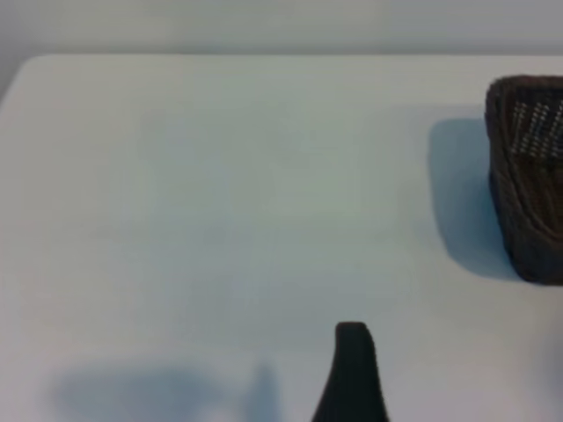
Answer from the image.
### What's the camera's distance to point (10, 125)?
50.4 cm

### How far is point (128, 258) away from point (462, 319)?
29.0 cm

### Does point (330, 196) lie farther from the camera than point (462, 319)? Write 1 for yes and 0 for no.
1

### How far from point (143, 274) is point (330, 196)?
18.6 cm

